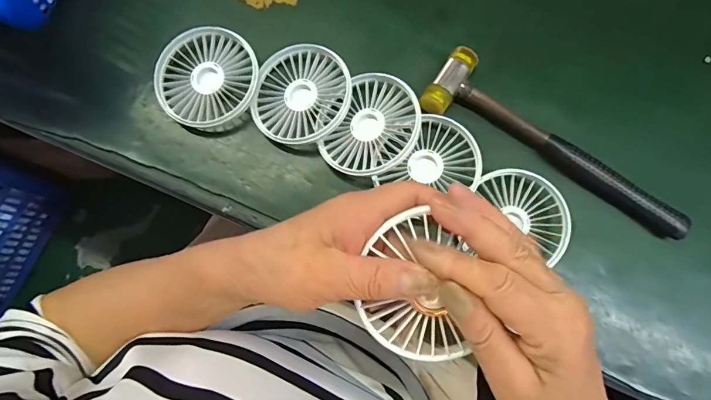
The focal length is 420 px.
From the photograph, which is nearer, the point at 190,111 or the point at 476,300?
the point at 476,300

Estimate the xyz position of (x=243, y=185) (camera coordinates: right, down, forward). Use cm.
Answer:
(-9.5, -1.2, 35.6)

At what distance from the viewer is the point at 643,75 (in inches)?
15.73

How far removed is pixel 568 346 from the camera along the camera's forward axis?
197 millimetres

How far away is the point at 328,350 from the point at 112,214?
3.196 ft

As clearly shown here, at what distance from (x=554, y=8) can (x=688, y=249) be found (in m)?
0.246

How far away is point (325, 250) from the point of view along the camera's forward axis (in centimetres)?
21.8

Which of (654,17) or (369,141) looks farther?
(654,17)

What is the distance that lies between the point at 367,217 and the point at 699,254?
12.52 inches

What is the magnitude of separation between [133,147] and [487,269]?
31.3 centimetres

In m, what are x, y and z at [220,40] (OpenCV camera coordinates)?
(-0.119, -0.141, 0.369)

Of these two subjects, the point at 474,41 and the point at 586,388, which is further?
the point at 474,41

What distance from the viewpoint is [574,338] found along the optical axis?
197mm

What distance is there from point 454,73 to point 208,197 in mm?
236

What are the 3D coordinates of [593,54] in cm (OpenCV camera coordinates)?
(22.6, -13.7, 39.7)

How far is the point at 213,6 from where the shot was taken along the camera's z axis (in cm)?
40.4

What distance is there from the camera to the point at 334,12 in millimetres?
384

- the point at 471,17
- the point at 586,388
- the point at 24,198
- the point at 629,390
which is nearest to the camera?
the point at 586,388

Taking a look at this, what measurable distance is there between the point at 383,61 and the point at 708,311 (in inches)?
13.53

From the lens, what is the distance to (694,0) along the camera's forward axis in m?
0.408

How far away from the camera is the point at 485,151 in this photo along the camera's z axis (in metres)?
0.363

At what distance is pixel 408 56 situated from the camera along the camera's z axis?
0.378m

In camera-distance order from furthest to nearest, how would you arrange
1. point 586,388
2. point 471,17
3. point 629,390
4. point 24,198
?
1. point 24,198
2. point 471,17
3. point 629,390
4. point 586,388
